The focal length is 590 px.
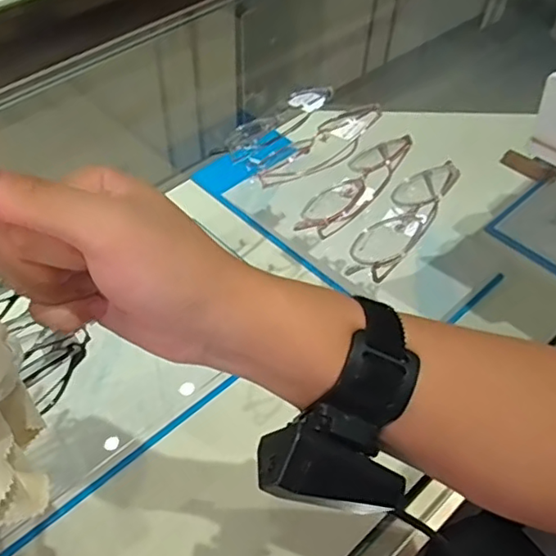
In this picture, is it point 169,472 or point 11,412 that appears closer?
point 11,412

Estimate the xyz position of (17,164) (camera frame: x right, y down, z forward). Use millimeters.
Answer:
(-391, -166, 875)

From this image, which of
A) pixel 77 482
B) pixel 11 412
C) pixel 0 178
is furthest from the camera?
pixel 77 482

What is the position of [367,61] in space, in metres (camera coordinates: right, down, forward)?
(0.308, -0.752, 2.160)

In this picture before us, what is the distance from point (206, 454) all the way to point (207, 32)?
1.33m

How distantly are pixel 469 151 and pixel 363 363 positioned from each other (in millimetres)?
694

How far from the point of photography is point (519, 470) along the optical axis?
11.35 inches

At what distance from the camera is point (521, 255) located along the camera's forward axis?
0.76m

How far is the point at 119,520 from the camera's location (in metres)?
0.52

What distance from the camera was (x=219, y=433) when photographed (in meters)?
0.57

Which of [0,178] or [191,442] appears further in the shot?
[191,442]

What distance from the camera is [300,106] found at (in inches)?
22.24

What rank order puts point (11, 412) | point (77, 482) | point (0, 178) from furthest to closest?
point (77, 482) > point (11, 412) > point (0, 178)

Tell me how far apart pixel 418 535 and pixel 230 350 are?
0.36 meters

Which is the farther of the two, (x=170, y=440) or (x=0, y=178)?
(x=170, y=440)

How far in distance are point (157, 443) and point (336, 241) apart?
30.6cm

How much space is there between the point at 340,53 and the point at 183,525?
189.2 centimetres

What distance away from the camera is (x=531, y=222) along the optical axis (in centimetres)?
75.8

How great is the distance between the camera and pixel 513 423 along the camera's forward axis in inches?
11.09

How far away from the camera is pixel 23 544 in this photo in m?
0.51

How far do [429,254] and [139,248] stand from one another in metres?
0.54

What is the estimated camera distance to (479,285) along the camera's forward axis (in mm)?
682

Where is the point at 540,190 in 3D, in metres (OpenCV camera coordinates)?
(0.332, -0.108, 0.780)
